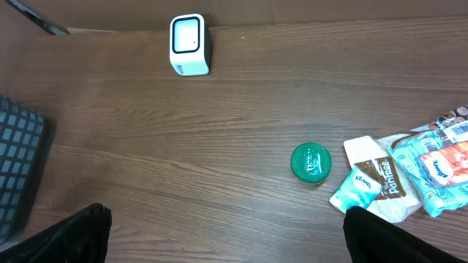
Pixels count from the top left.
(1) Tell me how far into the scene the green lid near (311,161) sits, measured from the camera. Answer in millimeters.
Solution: I'd say 387 mm.
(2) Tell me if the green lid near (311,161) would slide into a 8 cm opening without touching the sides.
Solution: Yes
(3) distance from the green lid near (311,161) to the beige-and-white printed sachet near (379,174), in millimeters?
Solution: Estimated: 126 mm.
